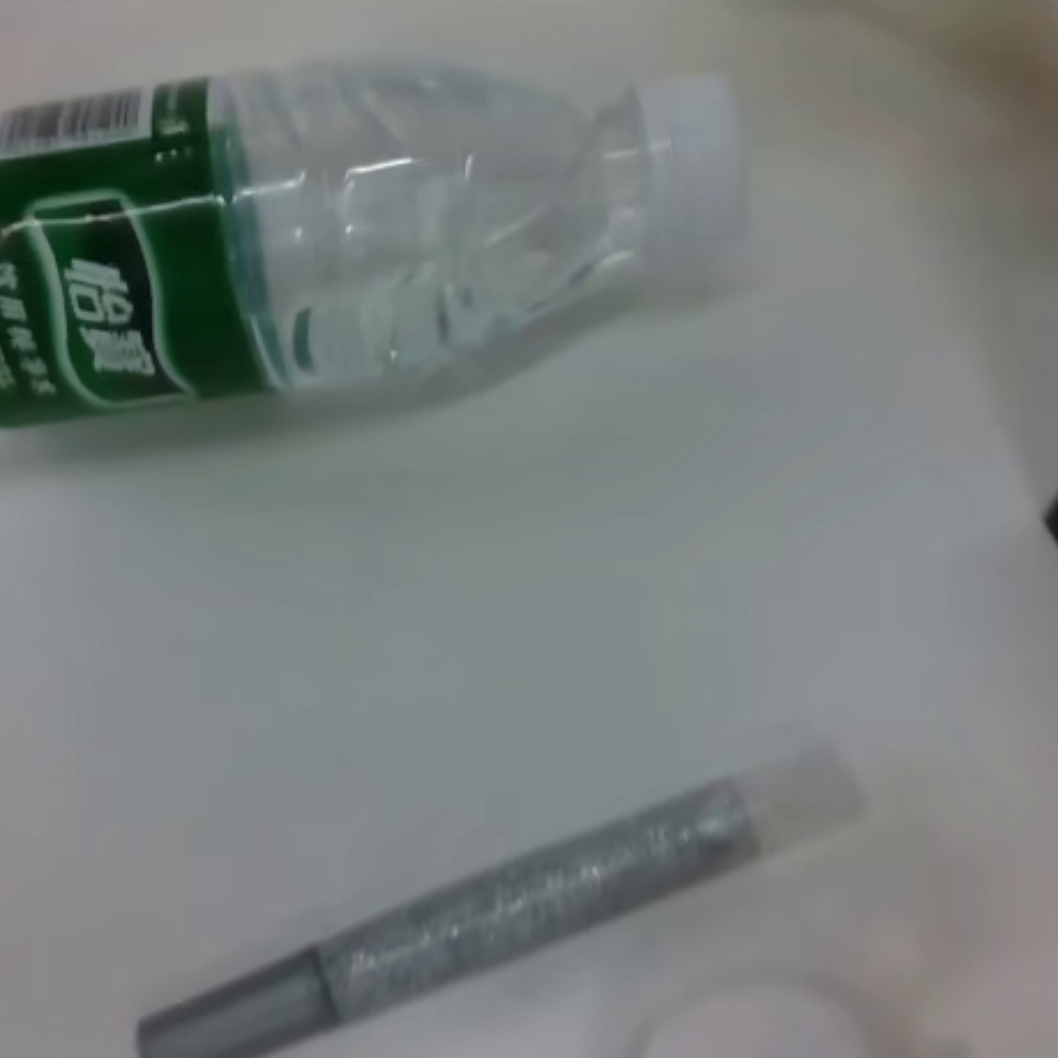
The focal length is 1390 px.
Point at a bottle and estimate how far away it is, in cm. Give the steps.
Position in the image: (321, 224)
Edges: (240, 75), (279, 391)
Size in the image = √((279 - 240)² + (391 - 75)²) = 318 px
Physical size ≈ 5.6 cm
Distance from the camera = focal length × physical size / size in the image = 1390 × 5.6 / 318 = 24.5 cm
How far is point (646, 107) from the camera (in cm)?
26.5
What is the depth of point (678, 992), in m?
0.239
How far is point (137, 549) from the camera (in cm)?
28.1
